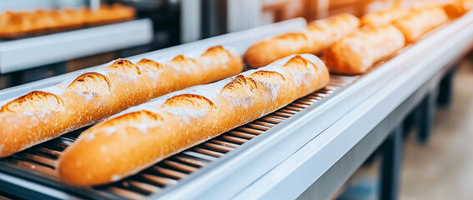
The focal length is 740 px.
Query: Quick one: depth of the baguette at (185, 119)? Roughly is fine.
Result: 90 centimetres
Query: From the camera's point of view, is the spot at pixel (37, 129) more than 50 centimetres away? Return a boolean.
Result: true
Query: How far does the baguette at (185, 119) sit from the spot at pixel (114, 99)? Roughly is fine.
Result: 12 centimetres
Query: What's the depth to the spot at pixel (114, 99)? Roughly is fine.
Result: 97 centimetres
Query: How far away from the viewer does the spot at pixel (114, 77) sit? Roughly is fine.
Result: 98 centimetres
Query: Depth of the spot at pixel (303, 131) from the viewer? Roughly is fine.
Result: 93 centimetres
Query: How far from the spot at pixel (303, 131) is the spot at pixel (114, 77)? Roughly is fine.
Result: 26 centimetres
